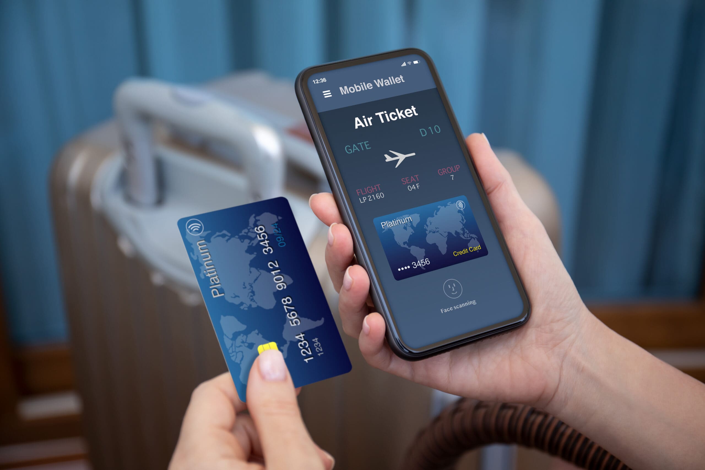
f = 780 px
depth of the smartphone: 37.4 centimeters
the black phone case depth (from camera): 36.3 centimeters
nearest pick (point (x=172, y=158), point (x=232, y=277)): Point (x=232, y=277)
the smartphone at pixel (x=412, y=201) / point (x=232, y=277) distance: 9.4 centimeters
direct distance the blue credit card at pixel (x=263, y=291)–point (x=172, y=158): 19.4 centimeters
